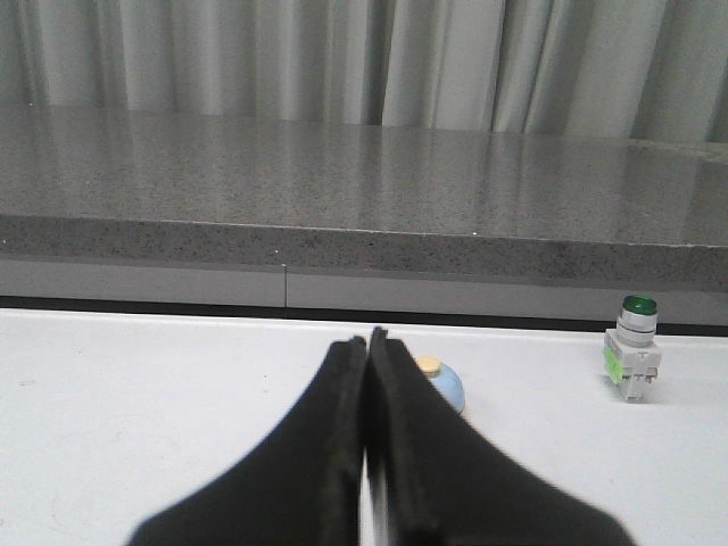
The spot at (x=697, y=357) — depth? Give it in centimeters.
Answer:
Roughly 52.1cm.
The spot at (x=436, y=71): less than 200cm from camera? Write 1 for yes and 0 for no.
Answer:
1
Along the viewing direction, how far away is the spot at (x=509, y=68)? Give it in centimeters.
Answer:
Roughly 109.0cm.
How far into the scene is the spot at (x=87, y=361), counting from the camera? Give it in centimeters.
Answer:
Roughly 46.1cm.
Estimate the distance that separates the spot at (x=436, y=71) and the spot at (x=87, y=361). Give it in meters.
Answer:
Roughly 0.871m.
